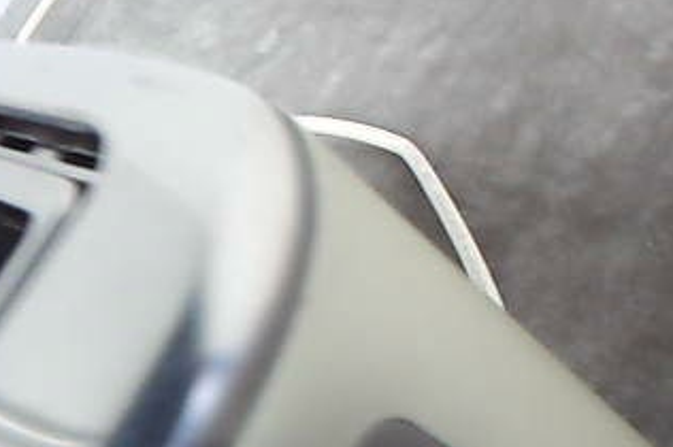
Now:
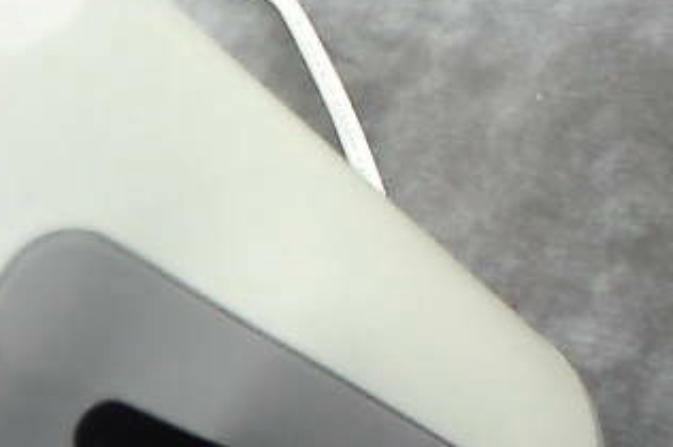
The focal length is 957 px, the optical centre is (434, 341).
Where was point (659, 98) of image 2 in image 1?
out of view
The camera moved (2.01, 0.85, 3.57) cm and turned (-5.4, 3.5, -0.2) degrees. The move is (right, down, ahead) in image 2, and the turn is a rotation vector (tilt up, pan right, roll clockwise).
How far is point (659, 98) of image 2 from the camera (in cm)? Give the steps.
Same point in image 1: out of view, so can't triangulate
Estimated depth ≈ 23.6 cm
